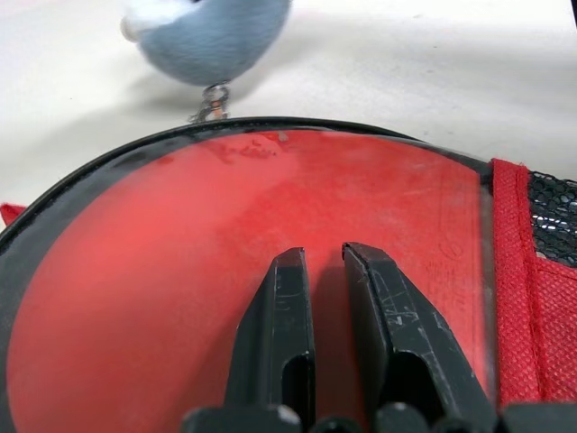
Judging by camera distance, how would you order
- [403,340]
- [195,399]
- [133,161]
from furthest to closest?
[133,161]
[195,399]
[403,340]

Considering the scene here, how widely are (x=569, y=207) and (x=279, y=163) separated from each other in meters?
0.102

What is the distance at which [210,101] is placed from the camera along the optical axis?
0.697 feet

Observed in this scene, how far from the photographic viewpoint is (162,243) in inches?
4.73

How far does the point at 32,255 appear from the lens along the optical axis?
0.400ft

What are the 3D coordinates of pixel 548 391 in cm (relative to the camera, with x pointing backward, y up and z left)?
(-8.1, -4.0, -6.0)

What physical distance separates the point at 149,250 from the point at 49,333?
36 millimetres

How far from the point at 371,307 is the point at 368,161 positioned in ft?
0.264

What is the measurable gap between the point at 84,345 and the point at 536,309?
0.405ft

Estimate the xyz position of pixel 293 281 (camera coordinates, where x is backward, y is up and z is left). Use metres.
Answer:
(-0.076, -0.013, -0.001)

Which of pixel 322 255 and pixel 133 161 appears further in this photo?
pixel 133 161

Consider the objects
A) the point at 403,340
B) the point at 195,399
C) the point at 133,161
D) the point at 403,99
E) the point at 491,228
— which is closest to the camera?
the point at 403,340

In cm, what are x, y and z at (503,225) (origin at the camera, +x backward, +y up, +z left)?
(-11.3, -0.2, -6.9)

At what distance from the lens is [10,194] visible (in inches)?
6.86

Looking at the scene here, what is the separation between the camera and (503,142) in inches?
7.15

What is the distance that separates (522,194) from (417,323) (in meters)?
0.082

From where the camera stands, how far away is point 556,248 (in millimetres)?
106

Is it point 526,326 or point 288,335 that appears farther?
point 526,326

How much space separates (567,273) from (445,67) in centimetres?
18.3

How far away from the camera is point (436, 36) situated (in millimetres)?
265

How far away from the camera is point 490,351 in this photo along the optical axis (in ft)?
0.292

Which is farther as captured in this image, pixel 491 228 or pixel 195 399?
pixel 491 228

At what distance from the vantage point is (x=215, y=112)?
20.3cm
